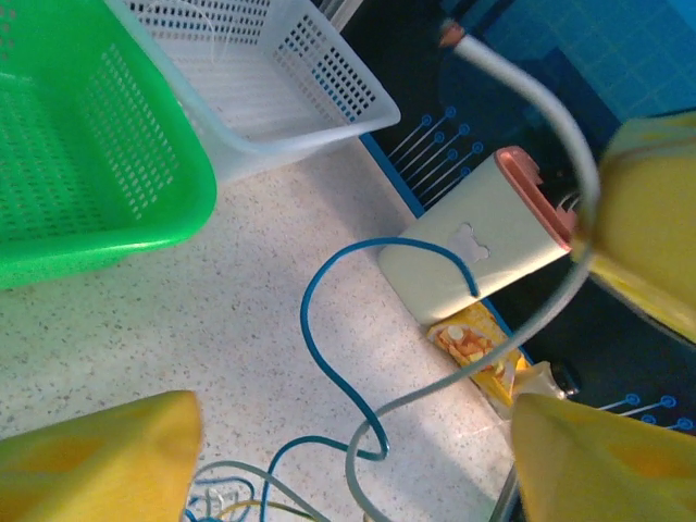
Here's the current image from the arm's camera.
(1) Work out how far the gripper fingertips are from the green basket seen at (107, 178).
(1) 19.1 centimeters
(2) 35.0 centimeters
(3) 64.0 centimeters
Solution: 2
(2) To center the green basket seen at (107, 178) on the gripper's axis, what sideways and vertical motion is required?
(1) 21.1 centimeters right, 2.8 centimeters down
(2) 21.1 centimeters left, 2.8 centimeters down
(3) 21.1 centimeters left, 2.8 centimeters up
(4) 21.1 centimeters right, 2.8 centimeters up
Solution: 2
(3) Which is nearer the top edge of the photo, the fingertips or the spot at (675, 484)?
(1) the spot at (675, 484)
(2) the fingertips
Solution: 2
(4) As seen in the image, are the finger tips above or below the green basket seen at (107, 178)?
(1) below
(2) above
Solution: 1
